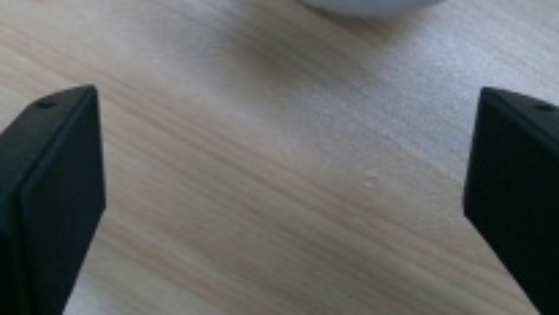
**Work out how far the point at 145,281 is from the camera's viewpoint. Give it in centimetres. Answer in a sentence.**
The distance from the camera to the point at 145,281 is 12.6 cm.

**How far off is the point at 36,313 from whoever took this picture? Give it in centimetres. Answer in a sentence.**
From the viewpoint of this photo, the point at 36,313 is 7.1 cm away.

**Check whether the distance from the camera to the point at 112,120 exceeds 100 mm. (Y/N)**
Y

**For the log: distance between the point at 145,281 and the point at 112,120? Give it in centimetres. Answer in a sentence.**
The vector from the point at 145,281 to the point at 112,120 has a length of 3.5 cm.

